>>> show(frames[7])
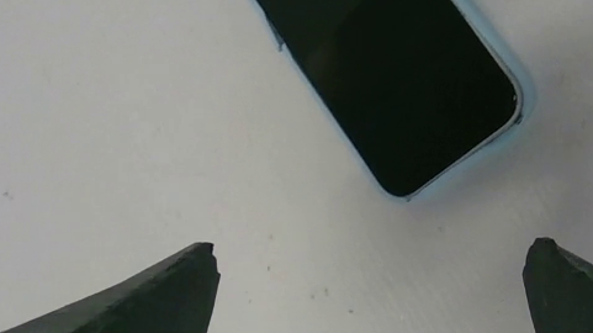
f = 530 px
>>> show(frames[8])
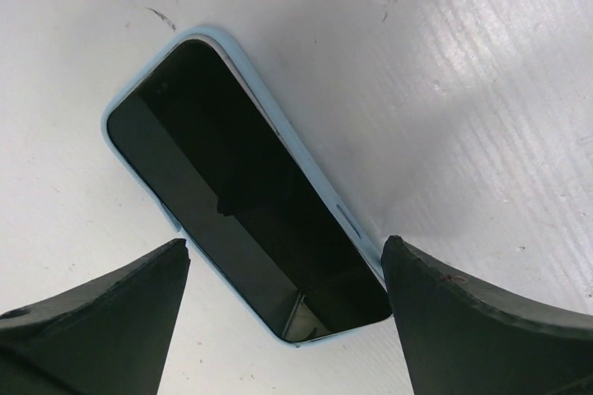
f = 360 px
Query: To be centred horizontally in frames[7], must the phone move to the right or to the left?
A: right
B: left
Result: B
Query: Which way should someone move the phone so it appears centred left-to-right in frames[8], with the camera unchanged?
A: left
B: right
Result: B
